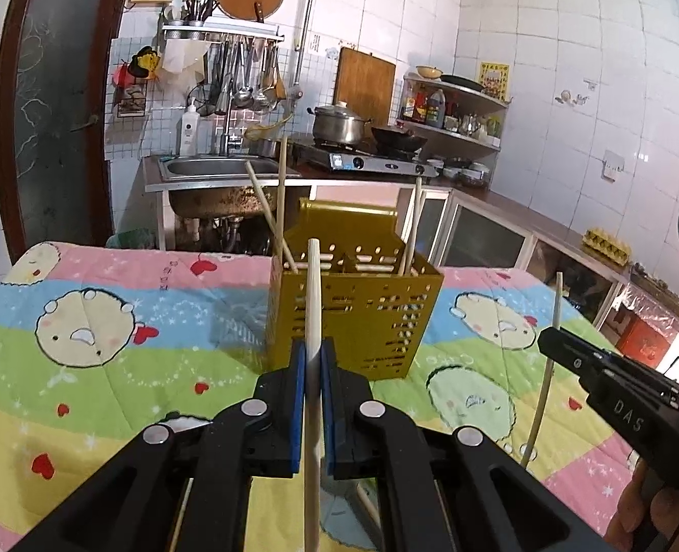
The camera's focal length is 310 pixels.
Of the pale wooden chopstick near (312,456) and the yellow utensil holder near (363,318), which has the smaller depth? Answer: the pale wooden chopstick
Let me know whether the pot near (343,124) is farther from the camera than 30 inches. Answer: yes
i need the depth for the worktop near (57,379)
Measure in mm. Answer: 201 millimetres
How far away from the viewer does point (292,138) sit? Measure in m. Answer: 1.526 metres
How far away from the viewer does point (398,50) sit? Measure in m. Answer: 1.642 metres
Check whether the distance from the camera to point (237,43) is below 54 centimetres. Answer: no
